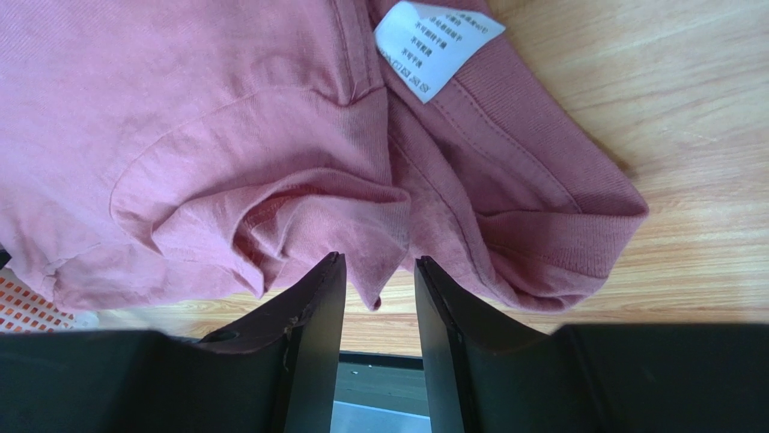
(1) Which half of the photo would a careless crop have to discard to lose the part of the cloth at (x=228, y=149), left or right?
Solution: left
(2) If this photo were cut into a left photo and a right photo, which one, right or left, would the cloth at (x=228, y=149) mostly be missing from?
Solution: right
